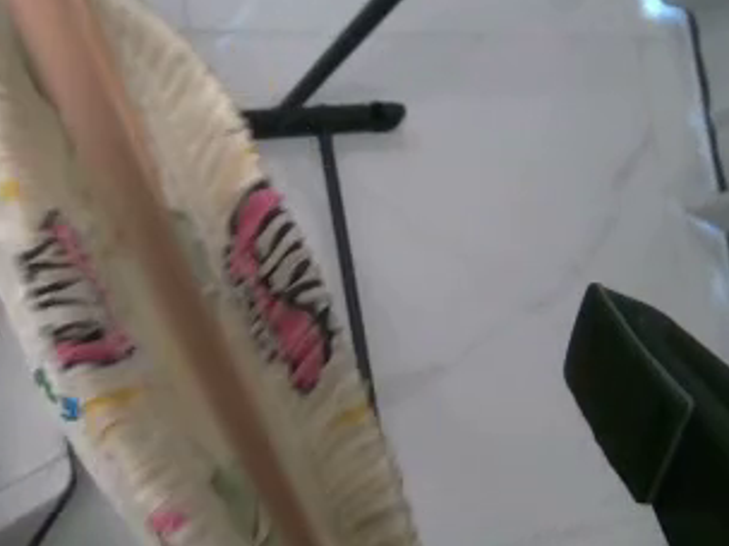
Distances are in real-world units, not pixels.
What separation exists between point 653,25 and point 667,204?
0.332 metres

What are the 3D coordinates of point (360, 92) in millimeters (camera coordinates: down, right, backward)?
(-281, -11, -1259)

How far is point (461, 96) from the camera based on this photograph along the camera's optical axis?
4.399 feet

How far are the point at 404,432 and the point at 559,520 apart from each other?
0.302 meters

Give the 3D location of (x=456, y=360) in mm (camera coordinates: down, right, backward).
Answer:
(136, 137, -1240)

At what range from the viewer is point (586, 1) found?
148.9cm

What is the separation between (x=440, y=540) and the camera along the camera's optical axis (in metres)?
1.168

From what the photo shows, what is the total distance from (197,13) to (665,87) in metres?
0.860

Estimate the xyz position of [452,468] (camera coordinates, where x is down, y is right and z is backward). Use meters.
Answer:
(0.296, 0.128, -1.200)

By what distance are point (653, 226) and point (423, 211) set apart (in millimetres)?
447

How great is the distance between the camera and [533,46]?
4.669 ft

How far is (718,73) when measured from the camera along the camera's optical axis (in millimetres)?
1544

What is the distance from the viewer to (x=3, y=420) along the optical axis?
27.15 inches

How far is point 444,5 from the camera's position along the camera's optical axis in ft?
4.454

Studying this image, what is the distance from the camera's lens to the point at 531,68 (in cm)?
141.3

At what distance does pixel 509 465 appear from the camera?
1.245m

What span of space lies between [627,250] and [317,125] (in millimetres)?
591

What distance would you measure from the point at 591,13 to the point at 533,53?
0.153m
